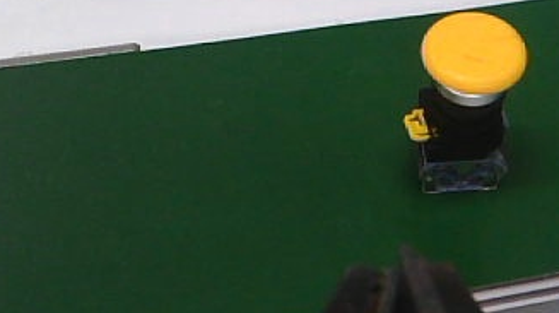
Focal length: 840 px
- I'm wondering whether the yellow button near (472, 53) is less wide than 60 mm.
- Yes.
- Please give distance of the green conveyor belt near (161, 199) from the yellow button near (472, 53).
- My estimate is 144 mm.
